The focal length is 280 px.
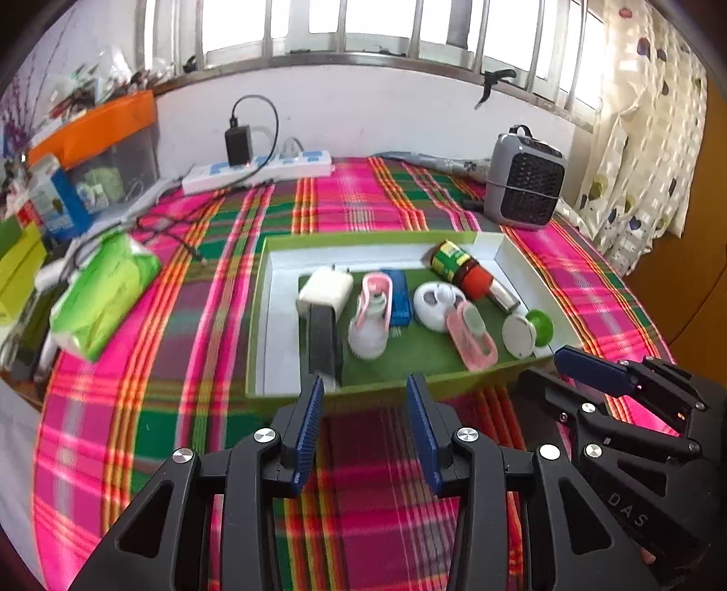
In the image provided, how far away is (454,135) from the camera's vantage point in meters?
0.49

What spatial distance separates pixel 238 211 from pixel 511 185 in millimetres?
358

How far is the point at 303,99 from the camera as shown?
412mm

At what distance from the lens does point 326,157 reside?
41.7 centimetres

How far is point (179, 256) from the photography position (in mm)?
262

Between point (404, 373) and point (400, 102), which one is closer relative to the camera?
point (404, 373)

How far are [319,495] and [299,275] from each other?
0.594 ft

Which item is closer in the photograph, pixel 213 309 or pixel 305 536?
pixel 305 536

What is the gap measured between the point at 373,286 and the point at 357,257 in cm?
6.8

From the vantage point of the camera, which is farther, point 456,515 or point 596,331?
point 596,331

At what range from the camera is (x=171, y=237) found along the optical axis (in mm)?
287

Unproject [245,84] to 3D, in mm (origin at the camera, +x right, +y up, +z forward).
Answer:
(-222, 426, 367)

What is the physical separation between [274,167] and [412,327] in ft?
1.12

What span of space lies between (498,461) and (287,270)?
229 mm

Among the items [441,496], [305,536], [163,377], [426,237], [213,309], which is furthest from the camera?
[426,237]

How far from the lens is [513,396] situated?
0.589 feet

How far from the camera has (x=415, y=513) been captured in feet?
0.42

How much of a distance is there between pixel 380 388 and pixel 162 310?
0.21 m

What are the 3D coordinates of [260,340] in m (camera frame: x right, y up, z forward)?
(-0.069, -0.021, 0.180)

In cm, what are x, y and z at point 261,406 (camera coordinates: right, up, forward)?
(-5.5, -5.3, 13.9)

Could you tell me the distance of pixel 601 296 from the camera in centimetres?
26.8

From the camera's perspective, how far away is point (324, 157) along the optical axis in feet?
1.37

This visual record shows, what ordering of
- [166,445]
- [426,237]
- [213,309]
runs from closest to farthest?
[166,445], [213,309], [426,237]
